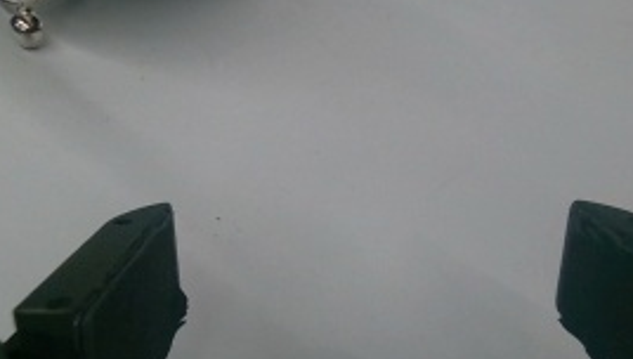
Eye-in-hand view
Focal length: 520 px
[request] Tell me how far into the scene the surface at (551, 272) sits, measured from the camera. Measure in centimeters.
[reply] 15.5 centimeters
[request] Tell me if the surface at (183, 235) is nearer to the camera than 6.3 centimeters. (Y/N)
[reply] N
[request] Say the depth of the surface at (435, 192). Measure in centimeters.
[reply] 17.0 centimeters
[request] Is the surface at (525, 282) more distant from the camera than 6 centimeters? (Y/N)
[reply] Y
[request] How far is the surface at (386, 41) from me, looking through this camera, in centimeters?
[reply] 22.6 centimeters
